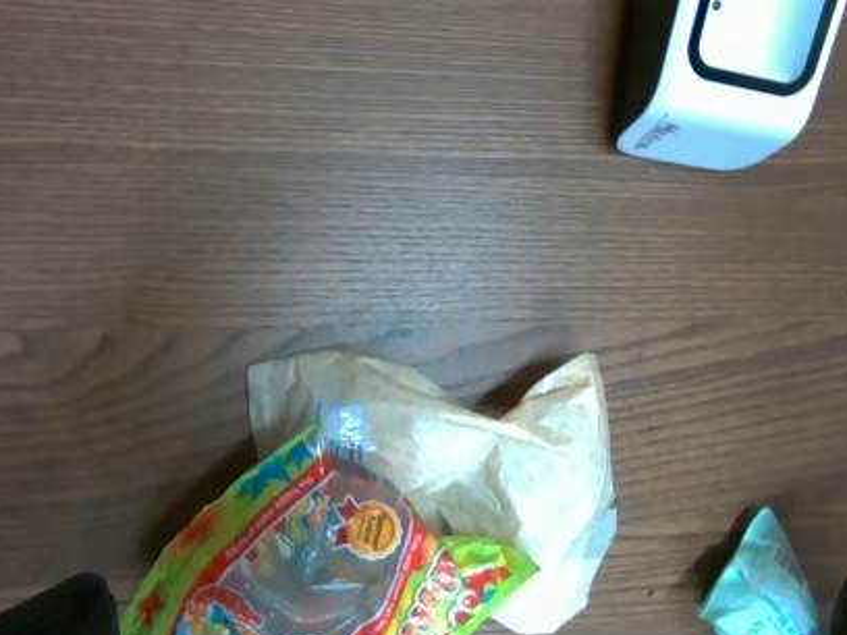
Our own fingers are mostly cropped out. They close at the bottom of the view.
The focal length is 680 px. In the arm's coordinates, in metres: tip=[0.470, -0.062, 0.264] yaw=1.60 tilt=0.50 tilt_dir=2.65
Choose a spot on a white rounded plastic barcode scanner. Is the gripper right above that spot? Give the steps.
White rounded plastic barcode scanner: pixel (723, 75)
Spot straight below the gripper: (334, 434)
Error right in the image: about 0.187 m
Error up in the image: about 0.177 m
Image right, in the arm's axes = (cos(yaw), sin(yaw)) = (cos(1.60), sin(1.60)) = (-0.029, 1.000)
Image up, in the arm's axes = (-sin(yaw), cos(yaw)) = (-1.000, -0.029)
Move = error right * image right + error up * image up = 0.187 * (-0.029, 1.000) + 0.177 * (-1.000, -0.029) = (-0.182, 0.182) m
Target = tip + move = (0.470, -0.062) + (-0.182, 0.182) = (0.288, 0.120) m
Distance to move = sqrt((-0.182)^2 + 0.182^2) = 0.257 m
Lined up (within 0.02 m)? 0.257 >= 0.02, so no
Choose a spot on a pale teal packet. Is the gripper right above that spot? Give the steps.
Pale teal packet: pixel (764, 573)
Spot straight below the gripper: (334, 434)
Error right in the image: about 0.250 m
Error up in the image: about -0.089 m
Image right, in the arm's axes = (cos(yaw), sin(yaw)) = (cos(1.60), sin(1.60)) = (-0.029, 1.000)
Image up, in the arm's axes = (-sin(yaw), cos(yaw)) = (-1.000, -0.029)
Move = error right * image right + error up * image up = 0.250 * (-0.029, 1.000) + (-0.089) * (-1.000, -0.029) = (0.082, 0.253) m
Target = tip + move = (0.470, -0.062) + (0.082, 0.253) = (0.552, 0.191) m
Distance to move = sqrt(0.082^2 + 0.253^2) = 0.266 m
Lined up (within 0.02 m)? 0.266 >= 0.02, so no
